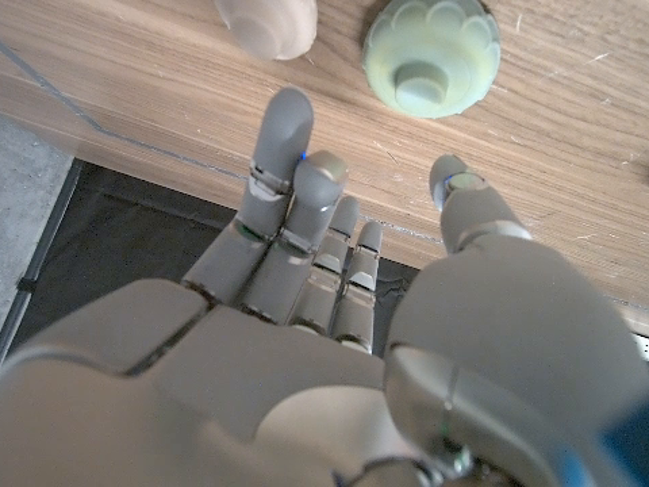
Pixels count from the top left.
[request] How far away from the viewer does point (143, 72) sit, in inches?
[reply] 10.3 inches
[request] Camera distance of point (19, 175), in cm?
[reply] 58.6 centimeters
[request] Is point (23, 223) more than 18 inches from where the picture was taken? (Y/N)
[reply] Y
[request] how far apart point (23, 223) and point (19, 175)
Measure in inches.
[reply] 3.7 inches
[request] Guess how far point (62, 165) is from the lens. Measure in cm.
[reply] 67.2 centimeters
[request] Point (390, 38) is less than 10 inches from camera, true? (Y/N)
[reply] Y
